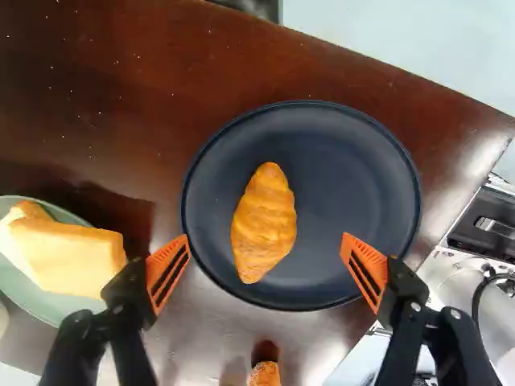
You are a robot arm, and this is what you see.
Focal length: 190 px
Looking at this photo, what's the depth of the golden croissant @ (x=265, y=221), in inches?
7 in
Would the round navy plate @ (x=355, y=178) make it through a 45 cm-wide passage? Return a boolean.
true
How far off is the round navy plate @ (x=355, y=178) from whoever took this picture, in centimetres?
19 cm
